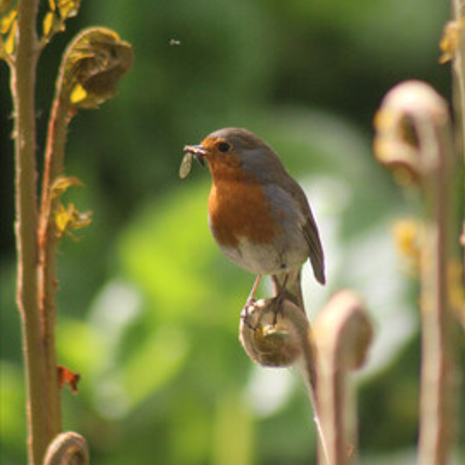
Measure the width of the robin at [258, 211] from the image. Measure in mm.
65 mm

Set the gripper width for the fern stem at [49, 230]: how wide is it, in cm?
0.9 cm

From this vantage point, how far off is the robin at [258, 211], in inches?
51.3 in

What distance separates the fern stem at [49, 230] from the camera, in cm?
127.1 cm

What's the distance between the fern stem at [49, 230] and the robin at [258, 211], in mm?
138 mm

